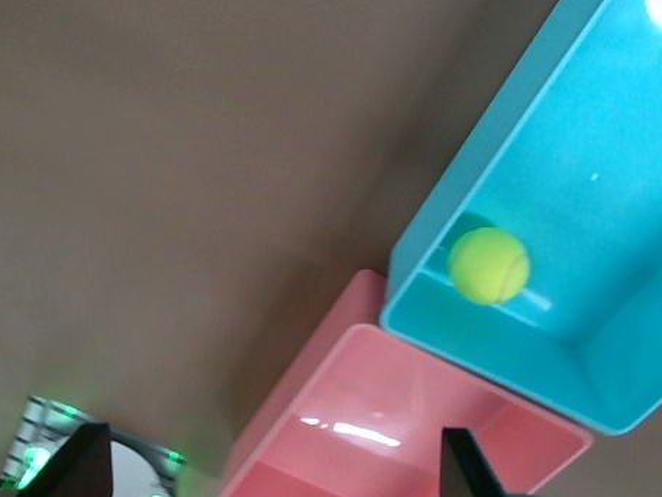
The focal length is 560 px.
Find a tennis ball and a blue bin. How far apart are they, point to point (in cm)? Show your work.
Tennis ball: pixel (490, 262), depth ≈ 44.5 cm
Blue bin: pixel (622, 152), depth ≈ 44.9 cm
Gap across the image ≈ 14.0 cm
Depth gap = 44.9 − 44.5 = 0.4 cm
Straight-line distance = √(gap across the image² + depth gap²) = √(14.0² + 0.4²) = 14.0 cm
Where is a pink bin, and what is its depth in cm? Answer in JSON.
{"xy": [332, 478], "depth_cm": 58.8}
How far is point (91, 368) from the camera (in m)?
0.521
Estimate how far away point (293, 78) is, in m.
0.437
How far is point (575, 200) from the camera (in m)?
0.464
